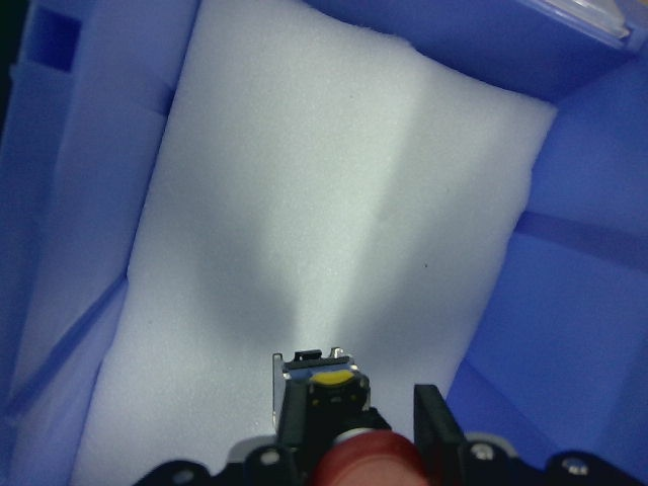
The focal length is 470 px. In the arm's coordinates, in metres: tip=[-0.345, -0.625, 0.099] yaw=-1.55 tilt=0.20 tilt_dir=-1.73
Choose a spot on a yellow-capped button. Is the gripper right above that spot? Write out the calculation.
Yellow-capped button: pixel (329, 379)
Going straight down, the gripper lands at: (360, 412)
Error right in the picture: about -0.009 m
Error up in the picture: about 0.010 m
Picture right, in the arm's axes = (cos(yaw), sin(yaw)) = (cos(-1.55), sin(-1.55)) = (0.021, -1.000)
Picture up, in the arm's axes = (-sin(yaw), cos(yaw)) = (1.000, 0.021)
Move = error right * picture right + error up * picture up = -0.009 * (0.021, -1.000) + 0.010 * (1.000, 0.021) = (0.010, 0.009) m
Target = tip + move = (-0.345, -0.625) + (0.010, 0.009) = (-0.335, -0.616) m
Distance to move = sqrt(0.010^2 + 0.009^2) = 0.013 m
Lined up (within 0.02 m)? 0.013 < 0.02, so yes
